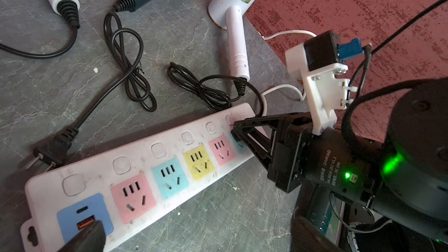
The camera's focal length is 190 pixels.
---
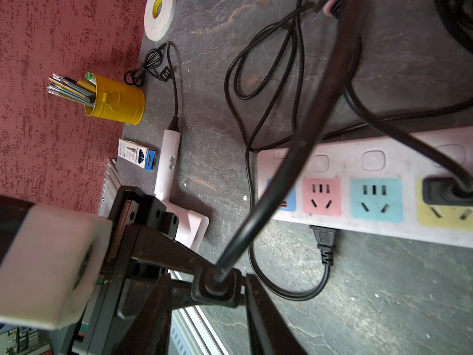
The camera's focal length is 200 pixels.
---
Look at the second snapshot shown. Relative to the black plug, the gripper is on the left.
